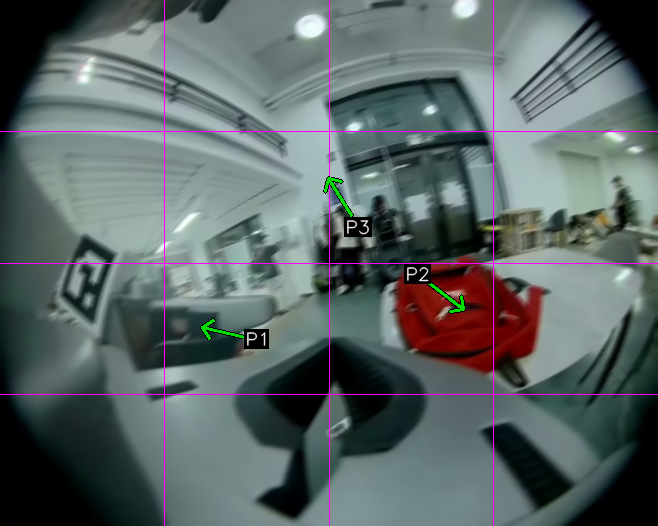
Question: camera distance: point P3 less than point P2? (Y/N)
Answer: N

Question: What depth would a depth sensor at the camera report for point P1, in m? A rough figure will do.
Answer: Around 0.1 m.

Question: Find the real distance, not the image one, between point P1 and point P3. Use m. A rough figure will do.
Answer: roughly 3.3 m

